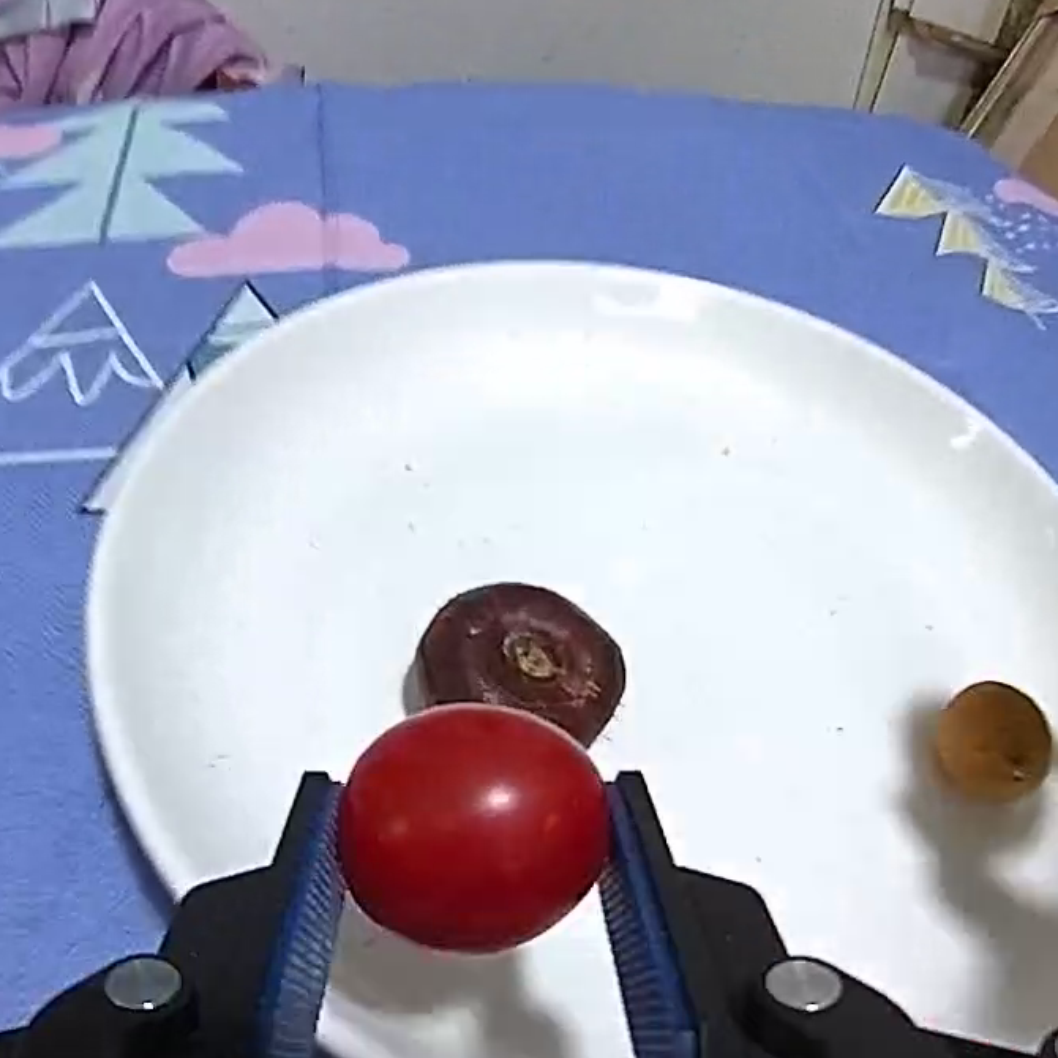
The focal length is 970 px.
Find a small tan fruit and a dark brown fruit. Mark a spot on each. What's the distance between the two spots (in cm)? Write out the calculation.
Small tan fruit: at (994, 736), depth ≈ 19.4 cm
Dark brown fruit: at (520, 657), depth ≈ 19.1 cm
Difference across the image ≈ 11.0 cm
Depth difference = 19.4 − 19.1 = 0.3 cm
Total distance = √(difference across the image² + depth difference²) = √(11.0² + 0.3²) = 11.0 cm
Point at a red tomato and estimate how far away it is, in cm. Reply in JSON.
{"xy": [472, 828], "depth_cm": 10.5}
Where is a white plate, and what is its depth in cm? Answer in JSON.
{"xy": [706, 472], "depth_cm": 27.6}
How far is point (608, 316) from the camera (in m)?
0.290
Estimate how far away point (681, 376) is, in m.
0.291
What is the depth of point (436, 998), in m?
0.154
